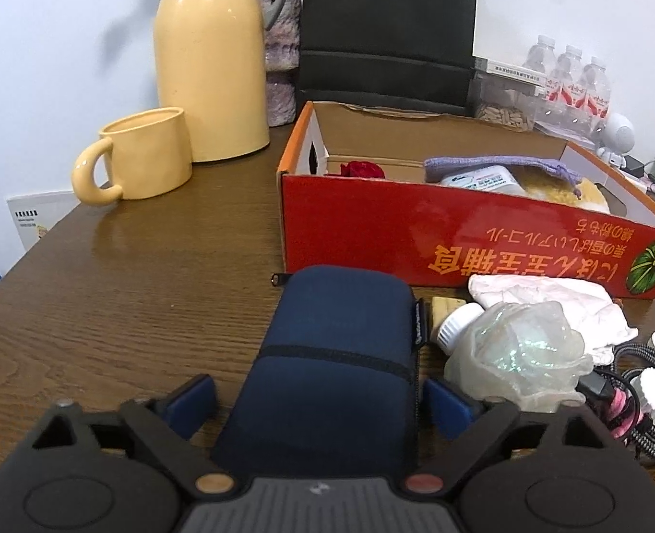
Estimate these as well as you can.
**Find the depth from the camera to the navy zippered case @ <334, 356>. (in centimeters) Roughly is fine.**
14 cm

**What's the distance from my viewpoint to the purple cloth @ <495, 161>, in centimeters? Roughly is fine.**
26 cm

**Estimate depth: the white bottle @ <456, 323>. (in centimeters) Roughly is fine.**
15 cm

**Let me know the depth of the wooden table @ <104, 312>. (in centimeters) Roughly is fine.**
20 cm

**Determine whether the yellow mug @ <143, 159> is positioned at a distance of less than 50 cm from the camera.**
Yes

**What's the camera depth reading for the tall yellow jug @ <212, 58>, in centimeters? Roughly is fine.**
33 cm

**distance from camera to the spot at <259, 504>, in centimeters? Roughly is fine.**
5 cm

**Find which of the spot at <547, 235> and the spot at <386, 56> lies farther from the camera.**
The spot at <386, 56>

